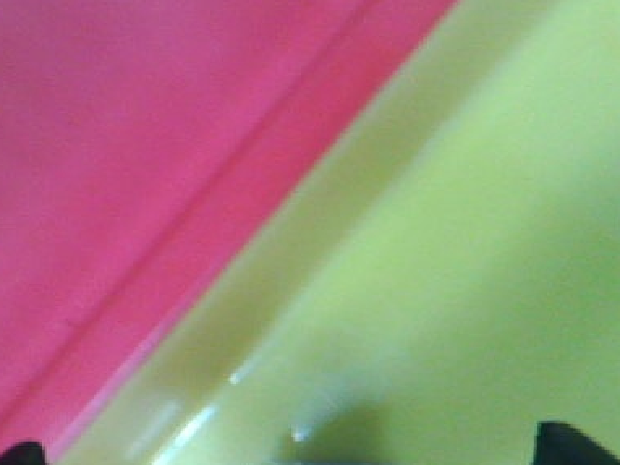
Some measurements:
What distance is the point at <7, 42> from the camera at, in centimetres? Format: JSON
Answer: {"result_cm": 20.4}
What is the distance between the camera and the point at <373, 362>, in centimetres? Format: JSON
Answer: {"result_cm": 18.3}
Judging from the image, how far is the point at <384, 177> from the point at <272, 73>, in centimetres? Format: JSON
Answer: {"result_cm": 3.8}
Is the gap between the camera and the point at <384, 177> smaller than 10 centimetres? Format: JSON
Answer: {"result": false}
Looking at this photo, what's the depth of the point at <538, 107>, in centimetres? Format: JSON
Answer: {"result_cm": 18.8}
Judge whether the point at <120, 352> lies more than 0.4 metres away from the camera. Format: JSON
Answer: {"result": false}
